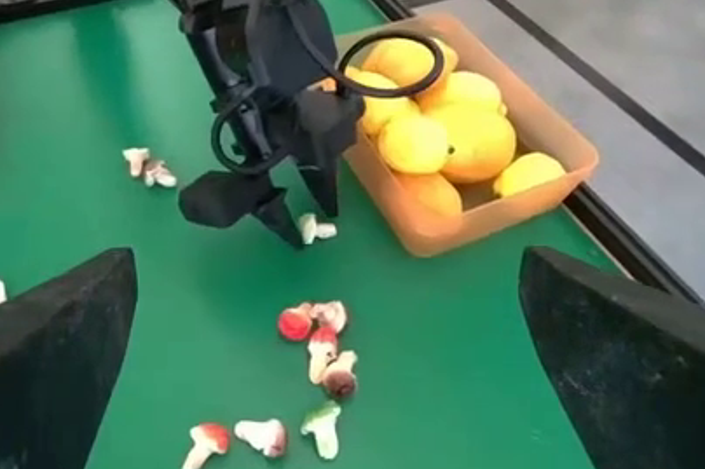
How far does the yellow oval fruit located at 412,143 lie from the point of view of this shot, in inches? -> 18.9 in from the camera.
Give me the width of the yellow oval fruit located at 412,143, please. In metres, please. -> Around 0.058 m, I'd say.
